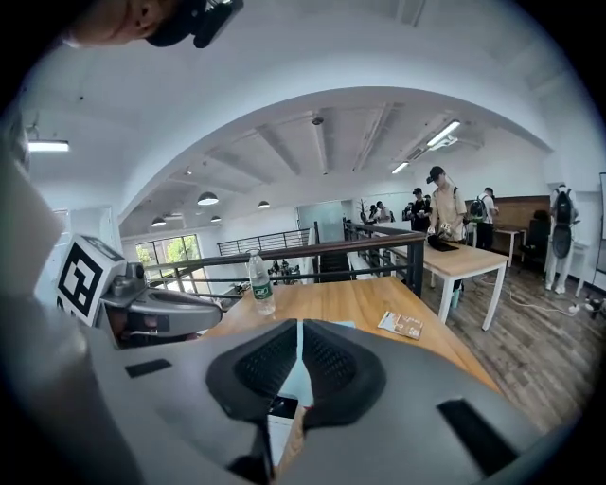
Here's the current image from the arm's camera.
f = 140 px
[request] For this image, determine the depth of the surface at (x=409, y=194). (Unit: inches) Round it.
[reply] Approximately 205 in.
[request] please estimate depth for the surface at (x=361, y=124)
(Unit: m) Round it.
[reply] It's about 2.84 m away.
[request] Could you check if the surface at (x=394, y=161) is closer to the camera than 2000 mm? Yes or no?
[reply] no
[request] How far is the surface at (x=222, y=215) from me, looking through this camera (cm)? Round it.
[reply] Looks like 597 cm.
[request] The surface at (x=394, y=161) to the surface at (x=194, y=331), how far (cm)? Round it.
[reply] 683 cm or so.
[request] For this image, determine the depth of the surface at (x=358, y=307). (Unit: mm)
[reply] Looks like 603 mm.
